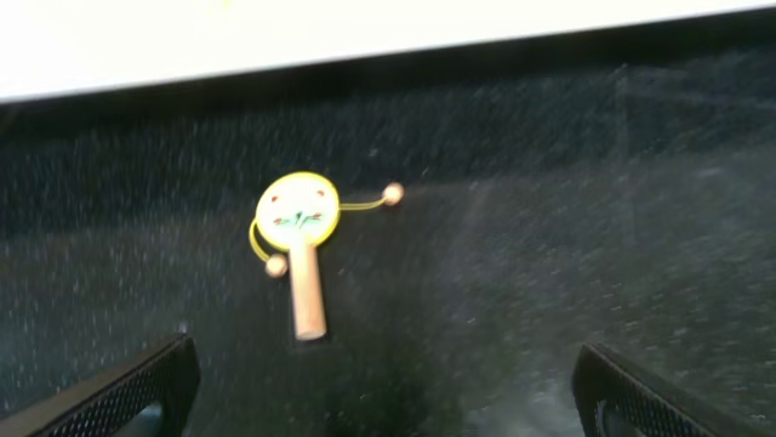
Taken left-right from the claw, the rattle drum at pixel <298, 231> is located 5.5 cm left.
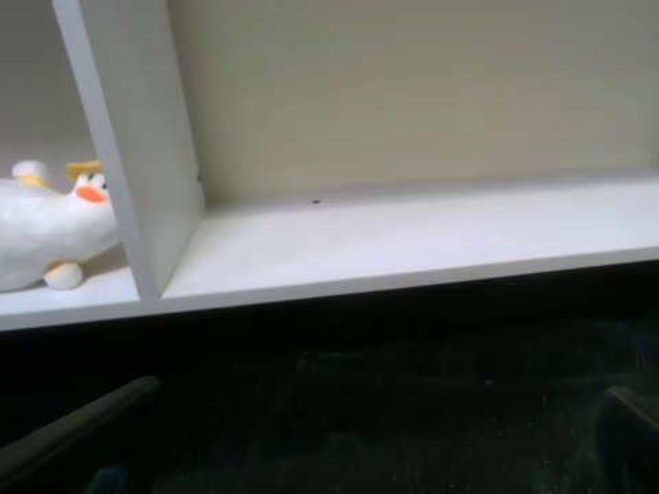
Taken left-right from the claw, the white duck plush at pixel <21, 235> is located 23.4 cm left.
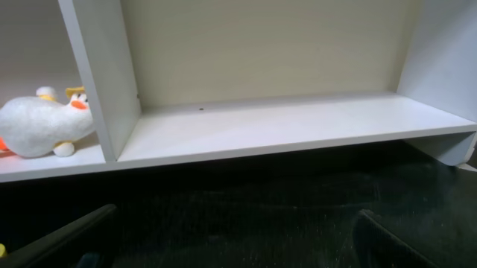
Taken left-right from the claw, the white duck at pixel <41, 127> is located 23.4 cm left.
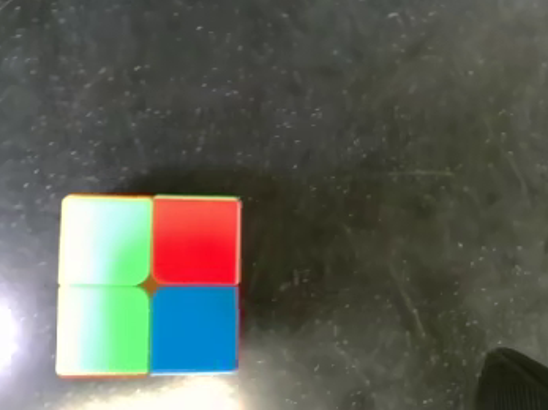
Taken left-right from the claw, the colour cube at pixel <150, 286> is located 2.5 cm left.
